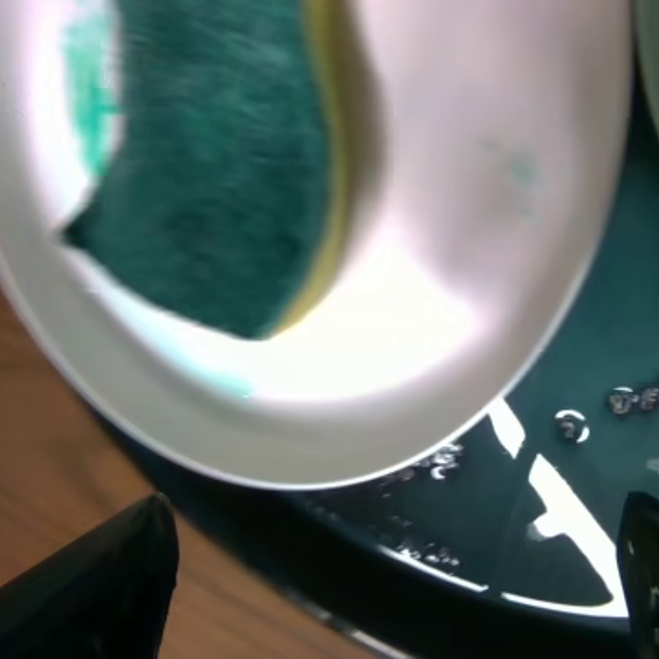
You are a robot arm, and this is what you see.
[request] The distance from the gripper fingertips to the sponge plate seen at (431, 291) is what?
[reply] 65 millimeters
